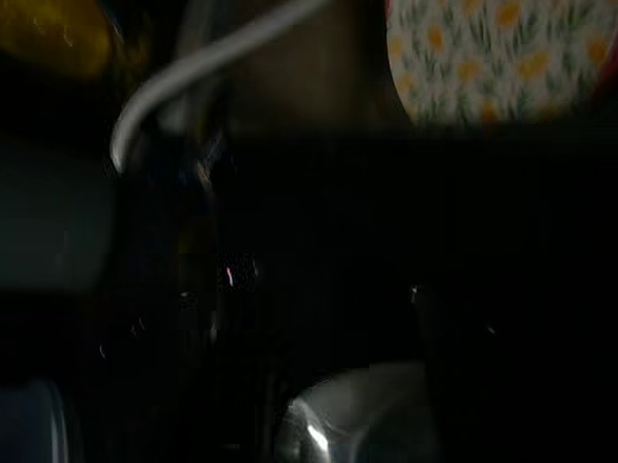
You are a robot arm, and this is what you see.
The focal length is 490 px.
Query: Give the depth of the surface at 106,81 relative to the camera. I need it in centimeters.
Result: 38.0 cm
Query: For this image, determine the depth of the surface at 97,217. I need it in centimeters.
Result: 32.2 cm
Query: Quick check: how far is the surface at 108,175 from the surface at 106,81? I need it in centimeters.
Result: 9.6 cm
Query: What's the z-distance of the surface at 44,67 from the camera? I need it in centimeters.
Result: 36.0 cm
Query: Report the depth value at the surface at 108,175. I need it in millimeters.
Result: 331 mm
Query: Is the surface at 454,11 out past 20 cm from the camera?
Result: yes
